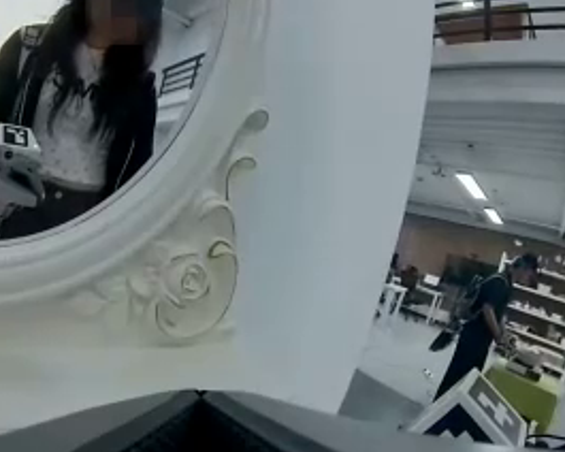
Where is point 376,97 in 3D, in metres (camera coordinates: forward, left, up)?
(0.641, -0.197, 0.260)

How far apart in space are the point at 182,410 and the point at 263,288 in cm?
40.2

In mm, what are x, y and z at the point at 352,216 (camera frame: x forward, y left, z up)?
(654, -141, 19)

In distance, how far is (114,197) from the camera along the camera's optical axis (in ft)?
0.969

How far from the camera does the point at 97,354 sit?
11.78 inches

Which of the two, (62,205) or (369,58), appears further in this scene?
(369,58)

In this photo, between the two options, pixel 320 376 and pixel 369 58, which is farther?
pixel 320 376

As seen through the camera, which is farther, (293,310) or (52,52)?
(293,310)

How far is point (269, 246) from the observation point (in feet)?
1.570

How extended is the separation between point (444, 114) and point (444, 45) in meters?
0.620

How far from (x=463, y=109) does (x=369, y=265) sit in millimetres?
2650

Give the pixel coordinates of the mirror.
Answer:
[20,30]

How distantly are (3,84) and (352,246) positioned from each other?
0.642 meters

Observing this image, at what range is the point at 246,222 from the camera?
0.428 meters

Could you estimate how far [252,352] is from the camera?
505 millimetres

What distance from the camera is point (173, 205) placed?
32.8cm

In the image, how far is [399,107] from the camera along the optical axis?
737mm

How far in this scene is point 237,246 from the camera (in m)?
0.426
